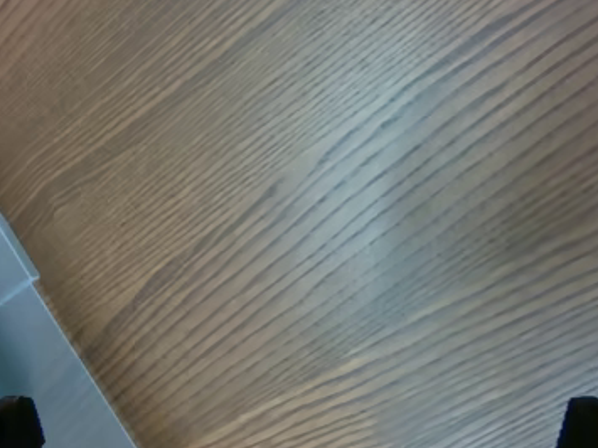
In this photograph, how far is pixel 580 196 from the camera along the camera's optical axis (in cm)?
31.0

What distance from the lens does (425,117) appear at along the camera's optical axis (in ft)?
1.067

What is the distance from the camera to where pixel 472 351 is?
13.33 inches

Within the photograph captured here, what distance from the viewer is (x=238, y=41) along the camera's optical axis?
13.72 inches

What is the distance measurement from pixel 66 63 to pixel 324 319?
9.98 inches

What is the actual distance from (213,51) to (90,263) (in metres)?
0.180

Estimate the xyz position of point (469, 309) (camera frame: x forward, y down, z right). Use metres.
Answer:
(0.336, 0.052, 0.104)

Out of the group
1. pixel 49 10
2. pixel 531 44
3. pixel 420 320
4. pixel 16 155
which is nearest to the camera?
pixel 531 44

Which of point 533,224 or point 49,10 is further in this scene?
point 49,10

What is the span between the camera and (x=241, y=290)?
0.374 metres

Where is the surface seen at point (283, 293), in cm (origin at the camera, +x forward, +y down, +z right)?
(36.6, 4.7, -1.0)

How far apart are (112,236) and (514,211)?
27.2cm

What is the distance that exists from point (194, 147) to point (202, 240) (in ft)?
0.207

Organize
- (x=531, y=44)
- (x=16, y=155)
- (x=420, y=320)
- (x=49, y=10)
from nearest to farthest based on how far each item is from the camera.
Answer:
(x=531, y=44) → (x=420, y=320) → (x=49, y=10) → (x=16, y=155)

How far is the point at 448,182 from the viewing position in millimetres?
327

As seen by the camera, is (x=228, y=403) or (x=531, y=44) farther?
(x=228, y=403)

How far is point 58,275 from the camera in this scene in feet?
1.354

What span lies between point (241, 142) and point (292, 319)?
0.122 metres

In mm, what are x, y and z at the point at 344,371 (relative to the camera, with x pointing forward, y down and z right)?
(363, 98, 30)

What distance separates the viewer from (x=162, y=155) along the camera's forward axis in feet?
1.228

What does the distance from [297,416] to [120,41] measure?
0.285 meters

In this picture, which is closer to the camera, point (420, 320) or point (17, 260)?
point (420, 320)

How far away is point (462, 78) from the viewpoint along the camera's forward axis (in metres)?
0.317
